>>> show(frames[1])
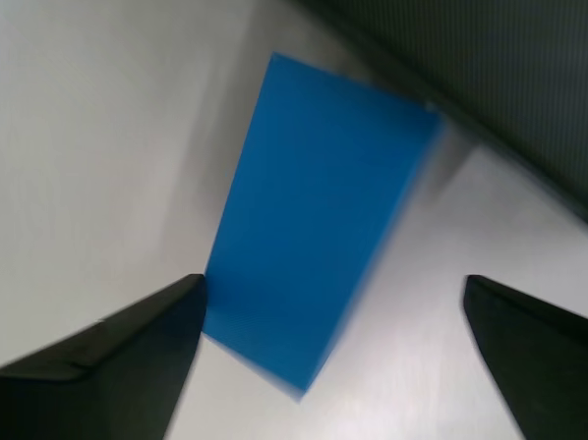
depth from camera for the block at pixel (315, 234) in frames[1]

0.101 m

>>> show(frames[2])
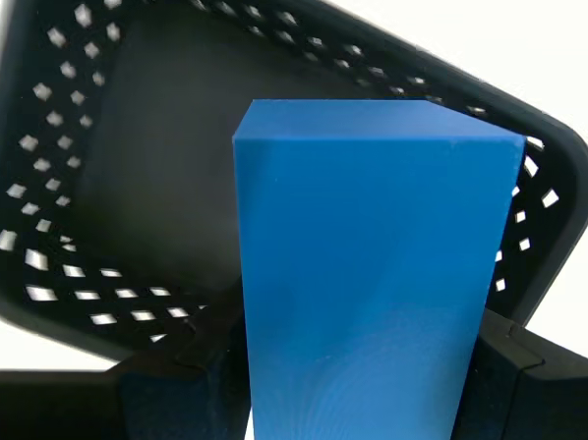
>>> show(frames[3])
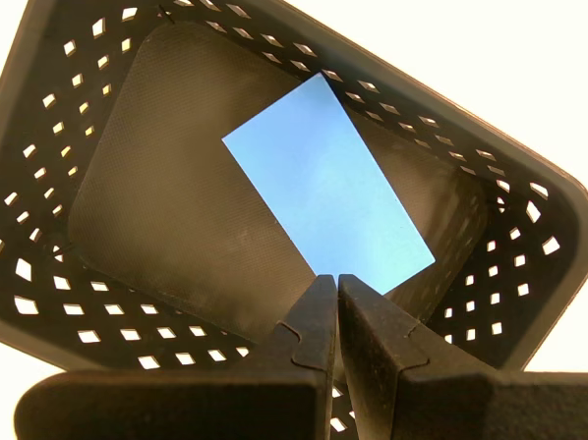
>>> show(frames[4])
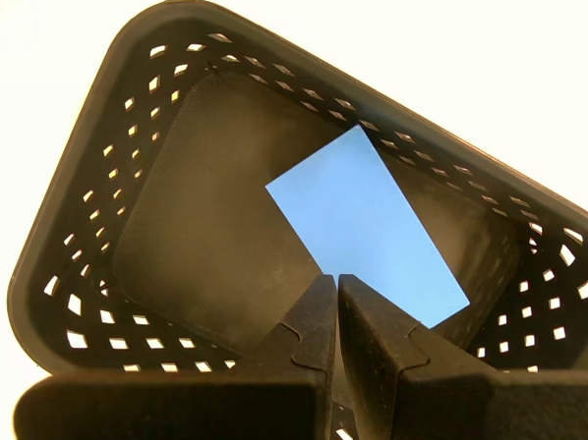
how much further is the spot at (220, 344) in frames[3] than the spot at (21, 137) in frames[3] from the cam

0.067 m

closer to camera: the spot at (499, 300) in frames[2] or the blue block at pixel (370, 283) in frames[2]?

the blue block at pixel (370, 283) in frames[2]

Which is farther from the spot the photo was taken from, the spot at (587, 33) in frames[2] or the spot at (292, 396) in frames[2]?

the spot at (587, 33) in frames[2]

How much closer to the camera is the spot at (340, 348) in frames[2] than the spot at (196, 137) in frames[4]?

0.135 m

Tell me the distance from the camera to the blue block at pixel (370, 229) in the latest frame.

0.164 m

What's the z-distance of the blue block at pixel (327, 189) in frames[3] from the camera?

0.157 m

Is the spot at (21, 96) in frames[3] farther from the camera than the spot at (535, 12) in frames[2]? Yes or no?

no

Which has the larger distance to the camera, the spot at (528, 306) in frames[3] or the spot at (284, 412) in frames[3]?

the spot at (528, 306) in frames[3]

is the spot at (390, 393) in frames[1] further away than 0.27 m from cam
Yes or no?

no

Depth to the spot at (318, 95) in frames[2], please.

0.197 m

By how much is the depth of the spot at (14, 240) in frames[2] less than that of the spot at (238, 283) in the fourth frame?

0.053 m

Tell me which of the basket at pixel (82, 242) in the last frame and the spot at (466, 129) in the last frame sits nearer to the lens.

the basket at pixel (82, 242) in the last frame

